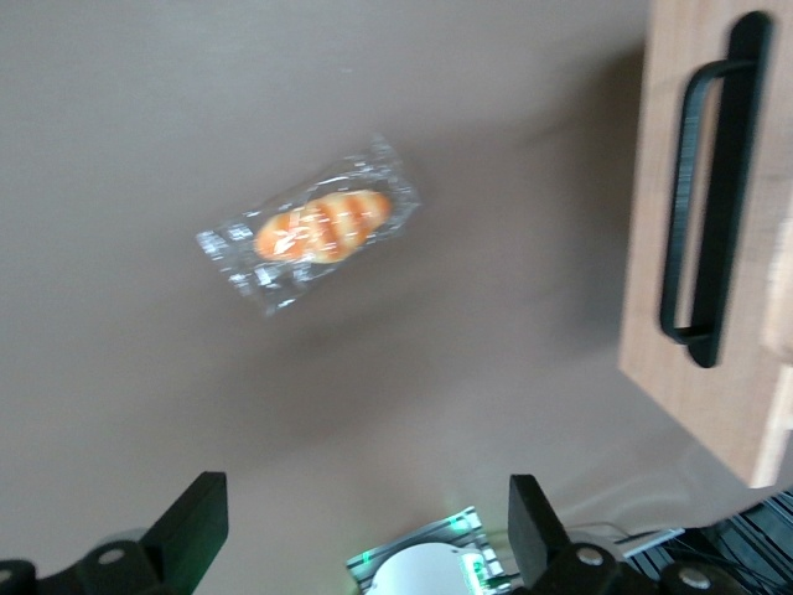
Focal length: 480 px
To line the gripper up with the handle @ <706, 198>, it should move 198 mm to the right and 94 mm up.
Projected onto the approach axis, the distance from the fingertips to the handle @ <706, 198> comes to 141 mm.
